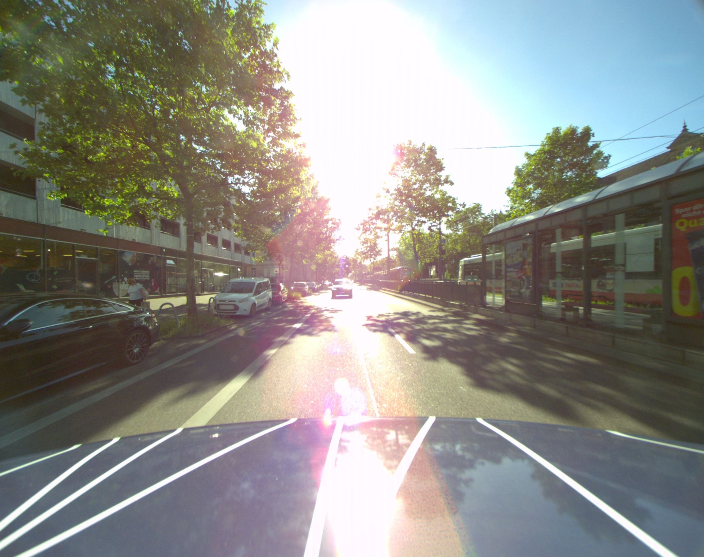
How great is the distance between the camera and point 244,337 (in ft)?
27.0

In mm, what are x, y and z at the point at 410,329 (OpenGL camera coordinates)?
(1888, -1673, -8866)

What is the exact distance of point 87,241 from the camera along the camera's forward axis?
13946 millimetres

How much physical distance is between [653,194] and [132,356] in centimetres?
955

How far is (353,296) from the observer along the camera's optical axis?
2513 centimetres

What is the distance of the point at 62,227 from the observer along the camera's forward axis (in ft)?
48.1

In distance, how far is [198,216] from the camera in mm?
10391

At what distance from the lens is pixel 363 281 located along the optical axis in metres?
72.8

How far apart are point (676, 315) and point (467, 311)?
6.72 meters

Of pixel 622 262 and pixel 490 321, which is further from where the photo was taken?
pixel 490 321

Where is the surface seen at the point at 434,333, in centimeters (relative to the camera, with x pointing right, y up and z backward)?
(250, -166, -823)

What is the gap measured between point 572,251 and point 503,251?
757 cm

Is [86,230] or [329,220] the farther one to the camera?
[329,220]

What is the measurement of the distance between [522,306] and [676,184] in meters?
4.00

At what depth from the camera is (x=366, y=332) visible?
8622 millimetres

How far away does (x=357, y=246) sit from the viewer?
5951 cm

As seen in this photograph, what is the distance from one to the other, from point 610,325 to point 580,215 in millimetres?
3113

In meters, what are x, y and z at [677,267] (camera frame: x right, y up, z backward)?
(4.83, 0.17, -4.19)

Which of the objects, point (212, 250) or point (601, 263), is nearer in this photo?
point (601, 263)

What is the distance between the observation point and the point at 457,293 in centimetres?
1213

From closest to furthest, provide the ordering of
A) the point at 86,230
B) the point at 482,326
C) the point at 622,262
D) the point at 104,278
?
the point at 622,262 → the point at 482,326 → the point at 104,278 → the point at 86,230

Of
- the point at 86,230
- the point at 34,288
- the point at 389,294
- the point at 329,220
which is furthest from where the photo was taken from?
the point at 389,294

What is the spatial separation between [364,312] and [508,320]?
6.75 m
